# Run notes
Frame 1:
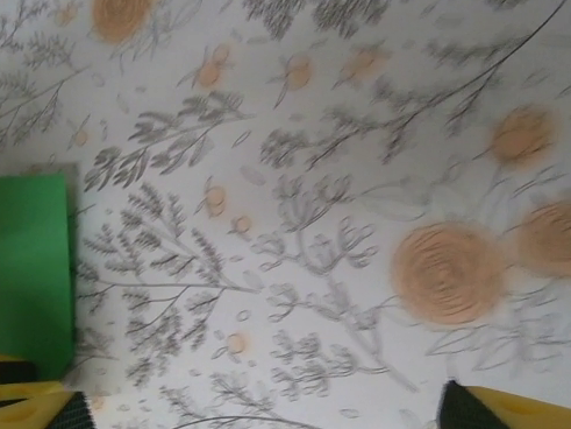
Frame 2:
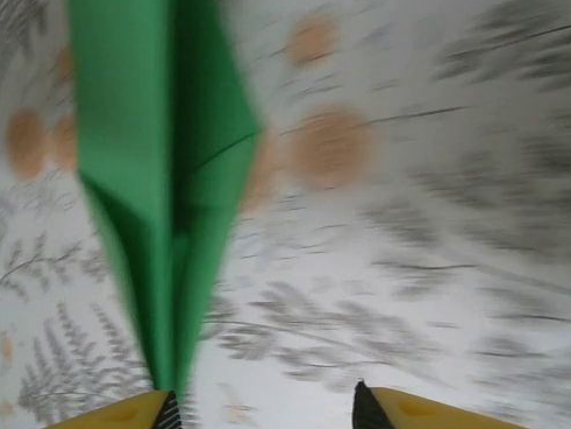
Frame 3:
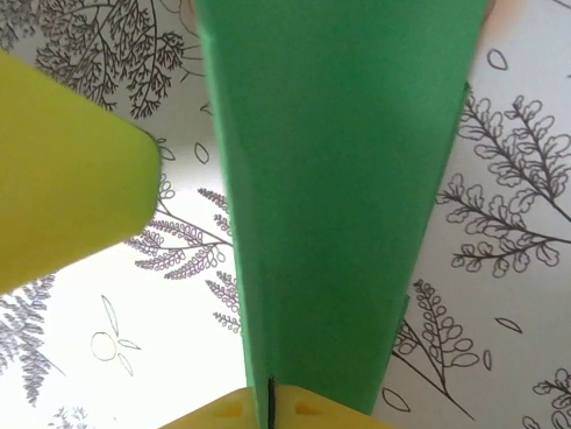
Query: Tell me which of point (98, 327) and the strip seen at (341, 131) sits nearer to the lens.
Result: the strip seen at (341, 131)
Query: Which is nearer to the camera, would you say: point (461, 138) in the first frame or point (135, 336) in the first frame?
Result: point (461, 138) in the first frame
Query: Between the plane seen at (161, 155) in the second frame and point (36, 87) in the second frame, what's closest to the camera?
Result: the plane seen at (161, 155) in the second frame
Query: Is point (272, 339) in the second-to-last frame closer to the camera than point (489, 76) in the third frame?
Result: nope
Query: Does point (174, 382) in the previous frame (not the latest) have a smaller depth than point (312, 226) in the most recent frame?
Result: nope
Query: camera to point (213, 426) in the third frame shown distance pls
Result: approx. 7.2 centimeters
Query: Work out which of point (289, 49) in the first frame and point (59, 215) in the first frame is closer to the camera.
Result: point (289, 49) in the first frame
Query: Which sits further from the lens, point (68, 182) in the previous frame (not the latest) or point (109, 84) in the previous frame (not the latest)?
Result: point (68, 182) in the previous frame (not the latest)
